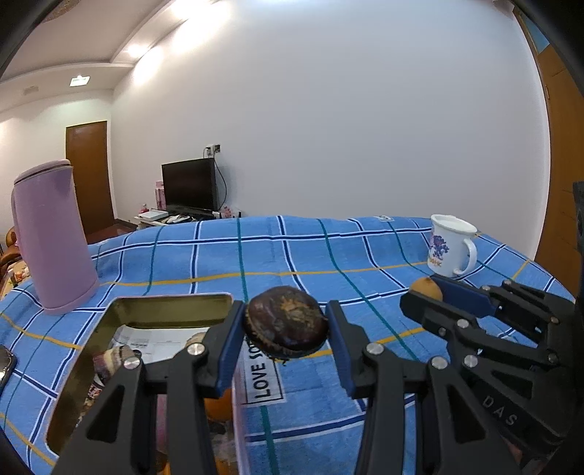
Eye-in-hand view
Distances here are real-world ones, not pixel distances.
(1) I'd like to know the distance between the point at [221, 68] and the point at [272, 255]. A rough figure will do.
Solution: Approximately 6 feet.
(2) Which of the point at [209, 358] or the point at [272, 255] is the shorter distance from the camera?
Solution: The point at [209, 358].
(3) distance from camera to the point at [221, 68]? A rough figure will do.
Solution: Approximately 4 feet.
